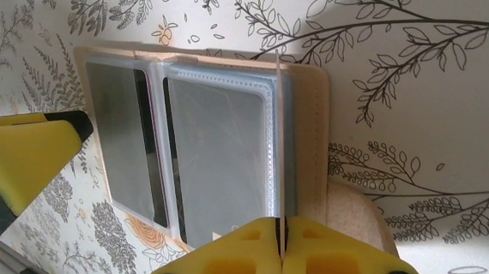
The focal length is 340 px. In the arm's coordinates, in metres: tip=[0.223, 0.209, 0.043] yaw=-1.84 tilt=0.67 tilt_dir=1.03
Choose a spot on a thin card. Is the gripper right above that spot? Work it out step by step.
Thin card: pixel (280, 142)
Where the gripper would land: (332, 190)
Gap right in the picture ~ -0.014 m
Gap up in the picture ~ 0.019 m
Picture right, in the arm's axes = (cos(yaw), sin(yaw)) = (cos(-1.84), sin(-1.84)) = (-0.266, -0.964)
Picture up, in the arm's axes = (-sin(yaw), cos(yaw)) = (0.964, -0.266)
Move = gap right * picture right + gap up * picture up = -0.014 * (-0.266, -0.964) + 0.019 * (0.964, -0.266) = (0.022, 0.008) m
Goal = tip + move = (0.223, 0.209) + (0.022, 0.008) = (0.245, 0.217) m
Length of the move = sqrt(0.022**2 + 0.008**2) = 0.023 m
Lined up (within 0.02 m)? 0.023 >= 0.02, so no
